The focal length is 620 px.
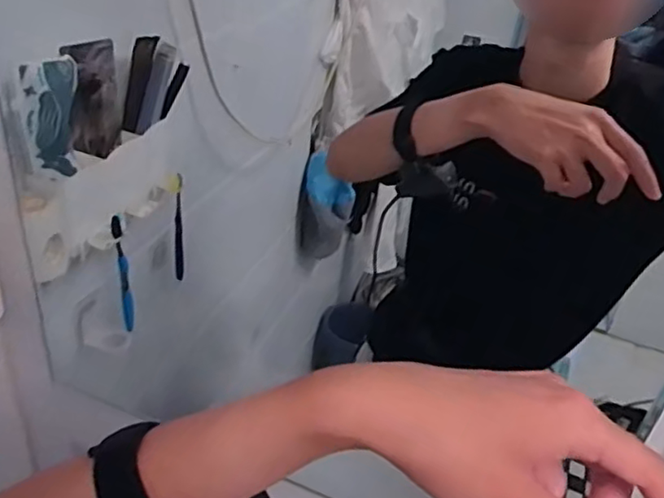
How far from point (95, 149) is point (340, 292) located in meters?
1.800

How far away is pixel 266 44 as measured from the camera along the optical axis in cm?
131.6

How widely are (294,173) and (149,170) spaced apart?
2.783ft

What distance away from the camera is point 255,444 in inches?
10.13

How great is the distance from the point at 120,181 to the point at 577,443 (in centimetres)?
68.5

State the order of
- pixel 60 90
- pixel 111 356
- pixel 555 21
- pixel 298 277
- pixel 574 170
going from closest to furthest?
pixel 574 170
pixel 60 90
pixel 555 21
pixel 111 356
pixel 298 277

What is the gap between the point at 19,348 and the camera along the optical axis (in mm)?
759

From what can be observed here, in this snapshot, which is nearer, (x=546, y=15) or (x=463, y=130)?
(x=463, y=130)

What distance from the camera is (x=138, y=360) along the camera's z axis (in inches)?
50.14

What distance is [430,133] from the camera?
0.673 m

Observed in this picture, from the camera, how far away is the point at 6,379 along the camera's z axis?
764 millimetres

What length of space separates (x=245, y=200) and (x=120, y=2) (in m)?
0.724

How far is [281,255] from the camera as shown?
1.876m

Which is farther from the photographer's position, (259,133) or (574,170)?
(259,133)

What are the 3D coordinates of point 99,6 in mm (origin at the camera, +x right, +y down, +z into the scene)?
(-282, -295, 739)

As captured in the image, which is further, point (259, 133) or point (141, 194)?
point (259, 133)

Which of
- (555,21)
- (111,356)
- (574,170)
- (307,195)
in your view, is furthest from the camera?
(307,195)

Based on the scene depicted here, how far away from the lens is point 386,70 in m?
1.762

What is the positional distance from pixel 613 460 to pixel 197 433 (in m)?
0.173

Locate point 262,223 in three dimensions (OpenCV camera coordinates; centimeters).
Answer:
(-18.3, -6.6, 160.5)

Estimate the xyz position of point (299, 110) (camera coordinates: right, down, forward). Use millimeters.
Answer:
(-82, -344, 1546)

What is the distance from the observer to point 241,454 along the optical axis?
258 mm

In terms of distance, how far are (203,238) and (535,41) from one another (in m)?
0.785
